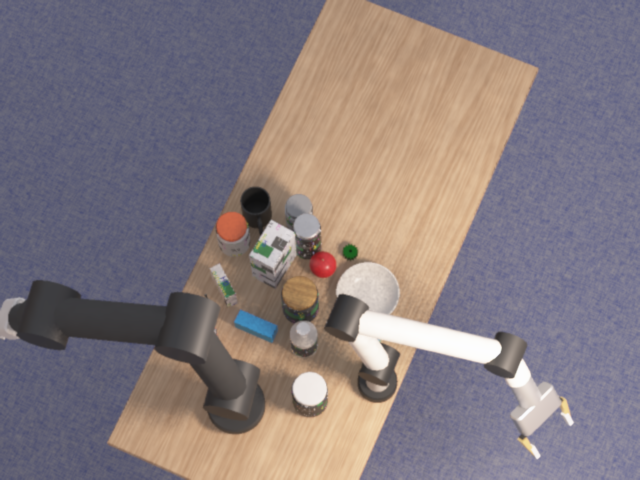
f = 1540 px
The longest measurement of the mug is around 12 cm.
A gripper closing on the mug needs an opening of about 7 cm.
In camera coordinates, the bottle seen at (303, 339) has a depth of 345 cm.
